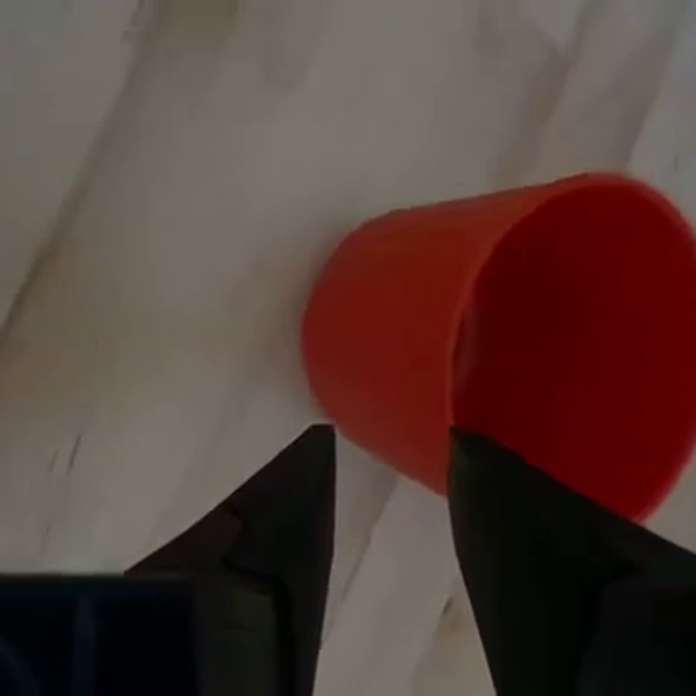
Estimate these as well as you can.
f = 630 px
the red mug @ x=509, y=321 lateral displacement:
1.8 inches right
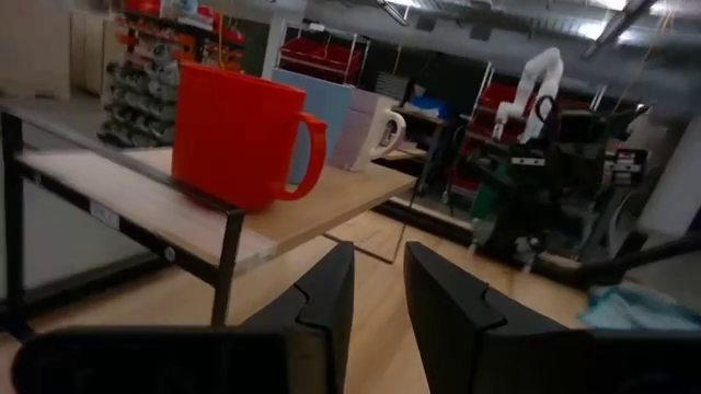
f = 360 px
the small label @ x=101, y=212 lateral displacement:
6.4 inches left
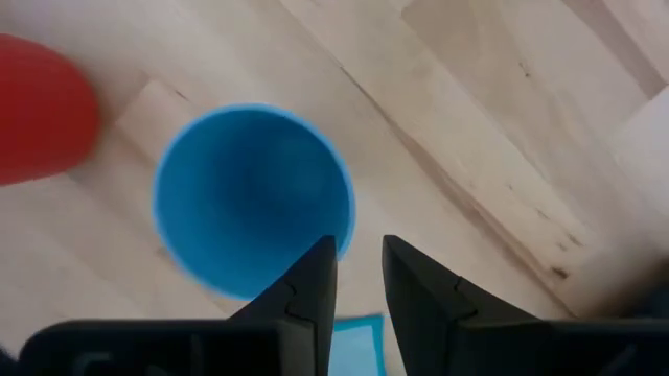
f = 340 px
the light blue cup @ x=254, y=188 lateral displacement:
2.4 inches left
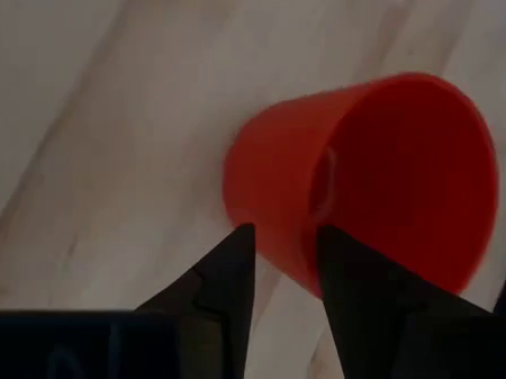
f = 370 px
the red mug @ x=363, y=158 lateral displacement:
1.8 inches right
